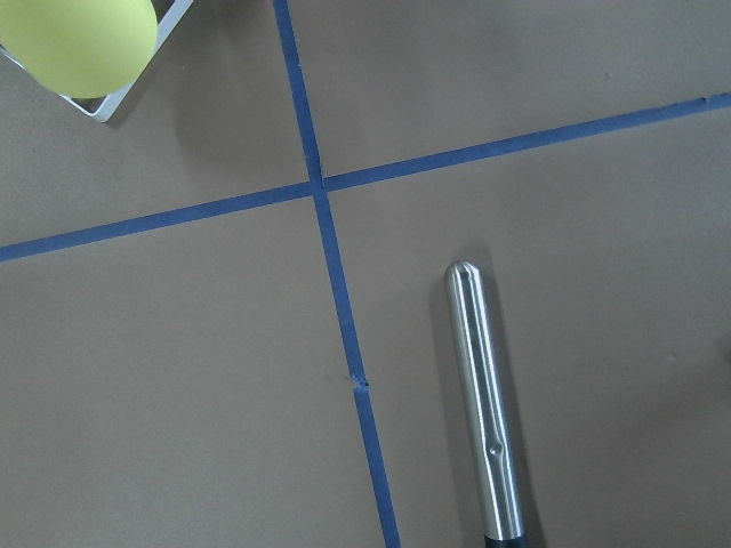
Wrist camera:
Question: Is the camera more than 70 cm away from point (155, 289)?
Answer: nope

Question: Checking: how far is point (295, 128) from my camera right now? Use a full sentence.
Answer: From where the picture was taken, point (295, 128) is about 36.2 cm away.

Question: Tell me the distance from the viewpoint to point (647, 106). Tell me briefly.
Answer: The camera depth at point (647, 106) is 35.6 cm.

